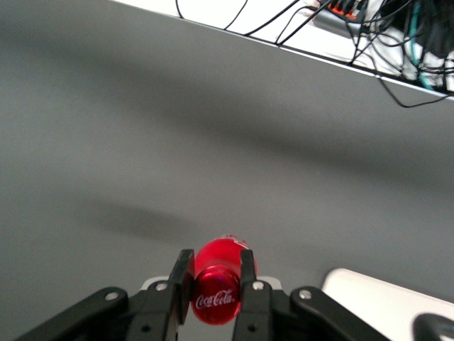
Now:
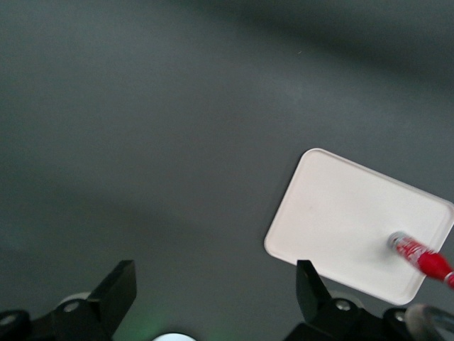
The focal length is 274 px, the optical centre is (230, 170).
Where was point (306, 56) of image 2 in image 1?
[325, 177]
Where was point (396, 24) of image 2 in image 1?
[410, 140]
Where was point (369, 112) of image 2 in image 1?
[390, 227]
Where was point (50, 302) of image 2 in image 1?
out of view
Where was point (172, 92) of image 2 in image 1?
[188, 222]
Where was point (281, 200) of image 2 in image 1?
hidden
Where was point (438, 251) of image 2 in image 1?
out of view
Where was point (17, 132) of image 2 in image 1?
[13, 276]
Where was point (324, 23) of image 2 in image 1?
[341, 143]
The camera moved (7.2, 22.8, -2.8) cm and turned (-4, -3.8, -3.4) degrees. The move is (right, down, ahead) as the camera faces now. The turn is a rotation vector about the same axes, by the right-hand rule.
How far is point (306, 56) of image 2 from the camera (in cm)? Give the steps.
In image 1: (325, 177)
Lens distortion: small
With the camera's turn undone = (325, 177) rotated by (4, 3.8, 3.4) degrees = (346, 164)
Disparity in y = 164 − 56 = 108 px
Pixels from centre = 164 − 170 = -6 px
Depth = (focal length × move down − pixels from centre × move ahead) / disparity = (274 × 22.8 − (-6) × (-2.8)) / 108 = (6247.2 − 16.8) / 108 = 6230.4 / 108 = 57.7 cm
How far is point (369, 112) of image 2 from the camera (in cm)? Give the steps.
In image 1: (390, 227)
Lens distortion: small
With the camera's turn undone = (390, 227) rotated by (4, 3.8, 3.4) degrees = (410, 219)
Disparity in y = 219 − 112 = 107 px
Pixels from centre = 219 − 170 = 49 px
Depth = (focal length × move down − pixels from centre × move ahead) / disparity = (274 × 22.8 − 49 × (-2.8)) / 107 = (6247.2 − (-137.2)) / 107 = 6384.4 / 107 = 59.7 cm
